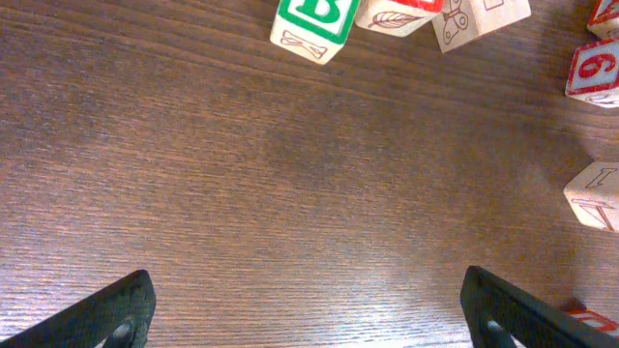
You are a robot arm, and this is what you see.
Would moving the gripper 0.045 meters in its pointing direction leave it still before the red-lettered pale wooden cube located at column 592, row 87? Yes.
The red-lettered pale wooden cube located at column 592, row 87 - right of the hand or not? Yes.
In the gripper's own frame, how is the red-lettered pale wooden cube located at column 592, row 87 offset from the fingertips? Right 0.157 meters, up 0.040 meters, forward 0.106 meters.
